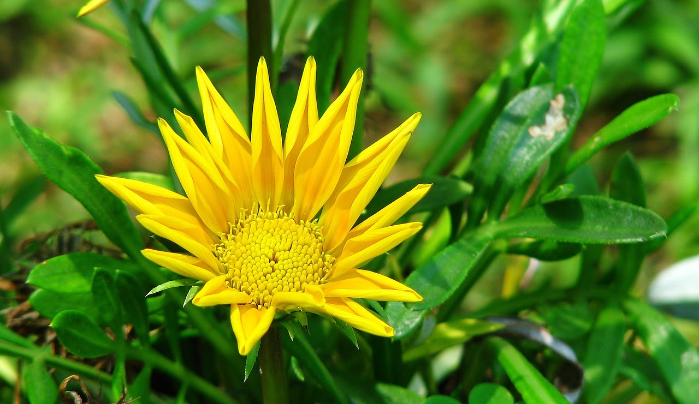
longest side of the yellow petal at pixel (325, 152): 0.030 meters
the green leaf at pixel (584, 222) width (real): 0.009 meters
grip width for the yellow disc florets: 0.022 meters
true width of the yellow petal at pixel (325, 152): 0.008 meters
